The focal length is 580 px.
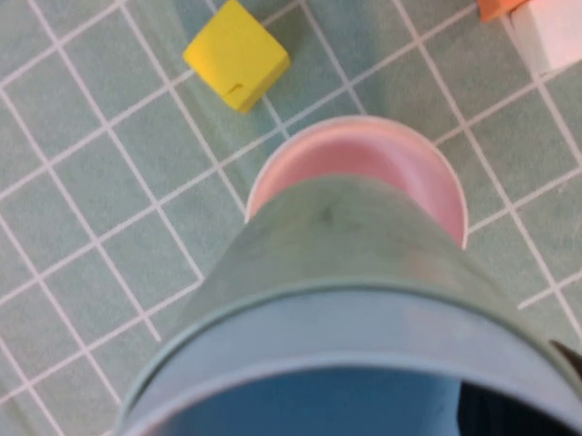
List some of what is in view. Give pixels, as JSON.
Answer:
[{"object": "pink cup", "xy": [364, 154]}, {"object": "green cup", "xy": [335, 245]}]

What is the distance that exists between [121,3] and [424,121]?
162 millimetres

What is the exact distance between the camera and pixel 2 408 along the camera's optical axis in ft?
1.073

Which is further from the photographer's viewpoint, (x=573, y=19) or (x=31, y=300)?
(x=31, y=300)

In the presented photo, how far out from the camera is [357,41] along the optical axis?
11.52 inches

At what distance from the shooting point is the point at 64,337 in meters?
0.317

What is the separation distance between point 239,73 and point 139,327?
0.478ft

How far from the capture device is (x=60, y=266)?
0.311 m

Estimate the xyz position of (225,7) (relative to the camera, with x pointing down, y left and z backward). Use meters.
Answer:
(-0.101, 0.031, -0.278)

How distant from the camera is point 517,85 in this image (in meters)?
0.287

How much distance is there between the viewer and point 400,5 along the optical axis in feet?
0.944

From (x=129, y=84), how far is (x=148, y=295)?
0.365ft

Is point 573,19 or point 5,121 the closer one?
point 573,19

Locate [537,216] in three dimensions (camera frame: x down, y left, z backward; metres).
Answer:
(-0.001, -0.122, -0.293)

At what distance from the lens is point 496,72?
286 mm

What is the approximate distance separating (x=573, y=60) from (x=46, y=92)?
0.835 feet

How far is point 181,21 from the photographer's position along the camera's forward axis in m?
0.292
